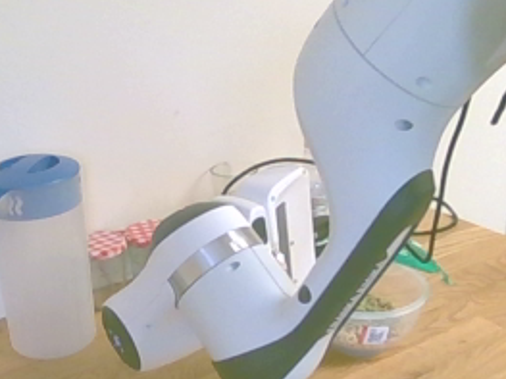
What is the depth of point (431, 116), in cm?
47.7
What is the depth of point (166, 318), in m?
0.679
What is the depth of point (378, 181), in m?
0.500
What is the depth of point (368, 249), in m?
0.524
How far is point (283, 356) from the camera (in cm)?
59.8
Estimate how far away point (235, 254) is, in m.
0.636
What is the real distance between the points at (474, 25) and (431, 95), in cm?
4.8
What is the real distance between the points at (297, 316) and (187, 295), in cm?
10.3
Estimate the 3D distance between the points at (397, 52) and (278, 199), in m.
0.325
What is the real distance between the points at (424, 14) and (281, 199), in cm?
35.5
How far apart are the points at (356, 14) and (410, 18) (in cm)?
3.6
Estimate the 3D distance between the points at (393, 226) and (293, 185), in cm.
27.2
